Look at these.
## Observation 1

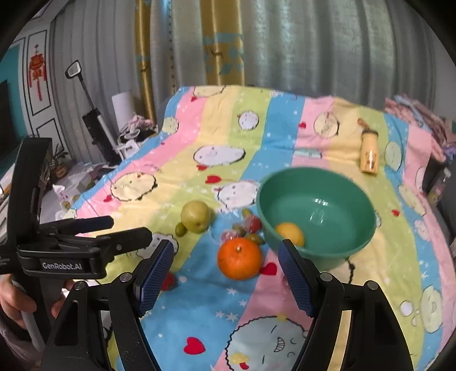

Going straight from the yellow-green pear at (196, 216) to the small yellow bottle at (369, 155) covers 0.526 m.
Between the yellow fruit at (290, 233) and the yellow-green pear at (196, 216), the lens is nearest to the yellow fruit.
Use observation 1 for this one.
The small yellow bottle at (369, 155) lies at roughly 0.398 m from the camera.
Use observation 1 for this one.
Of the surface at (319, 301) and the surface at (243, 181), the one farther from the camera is the surface at (243, 181).
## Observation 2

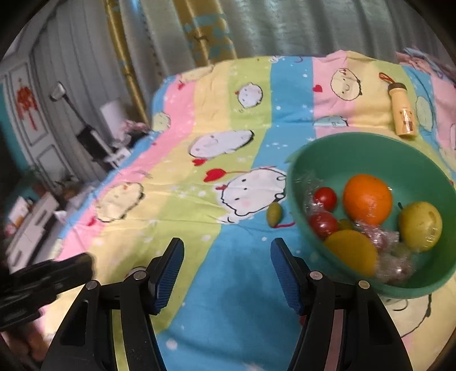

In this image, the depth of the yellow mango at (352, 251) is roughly 0.104 m.
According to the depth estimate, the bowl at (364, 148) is 0.172 m from the camera.
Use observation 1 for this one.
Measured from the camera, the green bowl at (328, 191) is 0.320 m away.
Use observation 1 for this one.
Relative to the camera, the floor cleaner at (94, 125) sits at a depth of 1.013 m.
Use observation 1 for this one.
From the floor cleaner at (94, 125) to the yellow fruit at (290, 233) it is 1.498 m.
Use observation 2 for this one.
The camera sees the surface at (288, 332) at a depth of 0.108 m.
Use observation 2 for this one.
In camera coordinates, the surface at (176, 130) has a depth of 0.557 m.
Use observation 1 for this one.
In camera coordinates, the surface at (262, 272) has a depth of 0.243 m.
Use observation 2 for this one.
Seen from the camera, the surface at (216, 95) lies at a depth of 0.474 m.
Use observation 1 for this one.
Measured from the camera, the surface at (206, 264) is 0.263 m away.
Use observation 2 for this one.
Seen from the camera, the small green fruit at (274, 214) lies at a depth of 0.199 m.
